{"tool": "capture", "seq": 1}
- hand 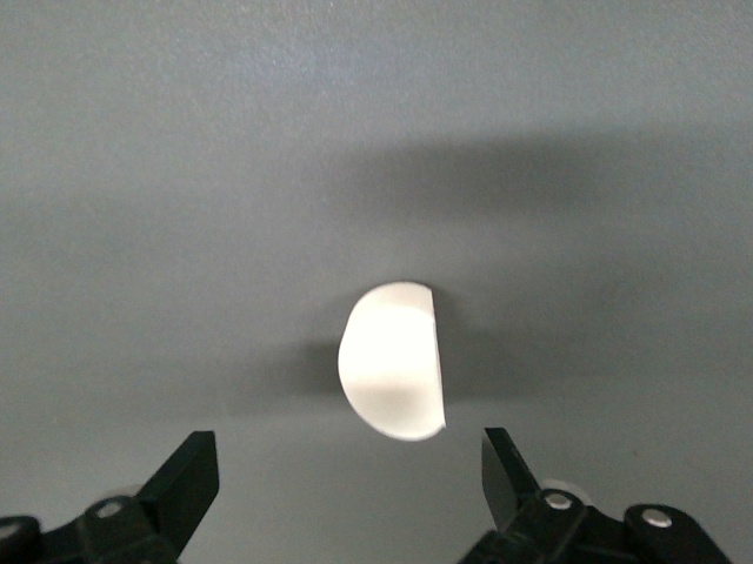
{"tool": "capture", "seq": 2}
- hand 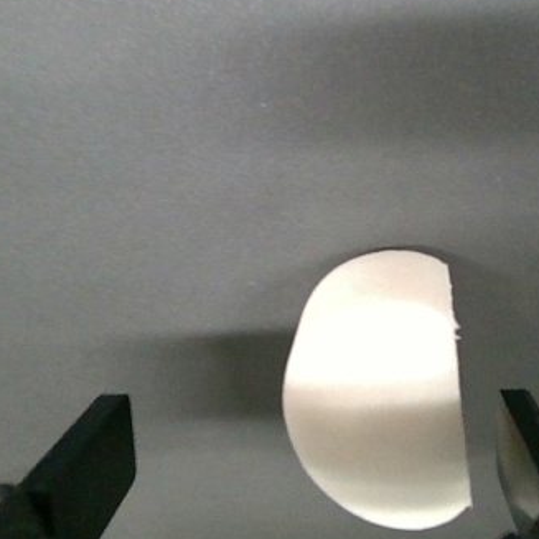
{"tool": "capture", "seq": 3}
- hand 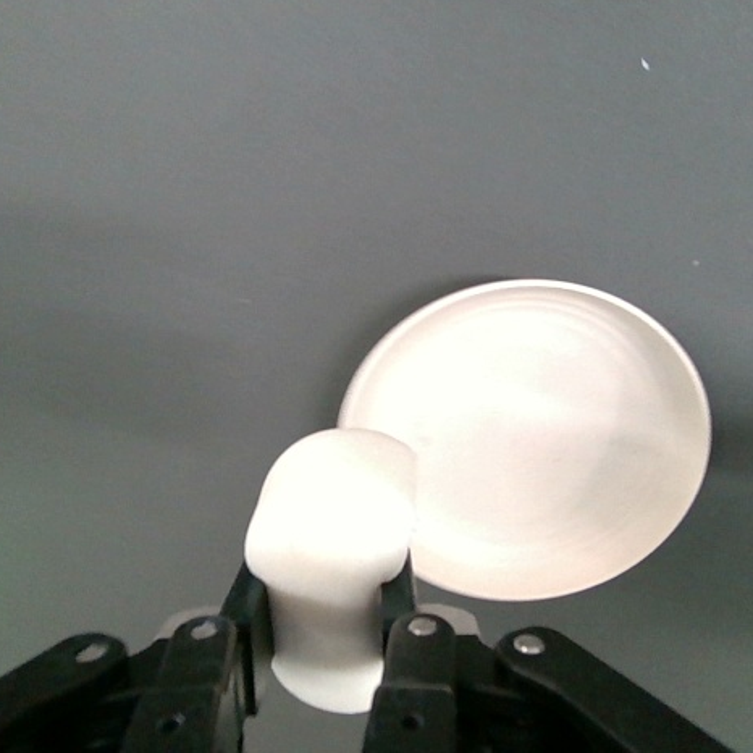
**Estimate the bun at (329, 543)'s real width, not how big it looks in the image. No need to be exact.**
34 millimeters wide.

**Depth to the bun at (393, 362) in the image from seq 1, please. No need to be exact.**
191 millimeters.

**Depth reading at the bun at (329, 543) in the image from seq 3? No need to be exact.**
Its depth is about 137 millimeters.

